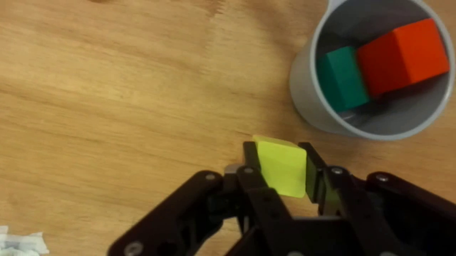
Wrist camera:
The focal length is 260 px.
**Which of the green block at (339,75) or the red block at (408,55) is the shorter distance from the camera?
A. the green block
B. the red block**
B. the red block

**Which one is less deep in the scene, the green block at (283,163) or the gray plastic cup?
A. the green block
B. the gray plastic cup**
A. the green block

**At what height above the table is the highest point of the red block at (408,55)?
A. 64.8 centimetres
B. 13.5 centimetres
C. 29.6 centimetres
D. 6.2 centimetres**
D. 6.2 centimetres

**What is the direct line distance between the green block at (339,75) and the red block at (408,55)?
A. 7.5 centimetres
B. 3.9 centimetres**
B. 3.9 centimetres

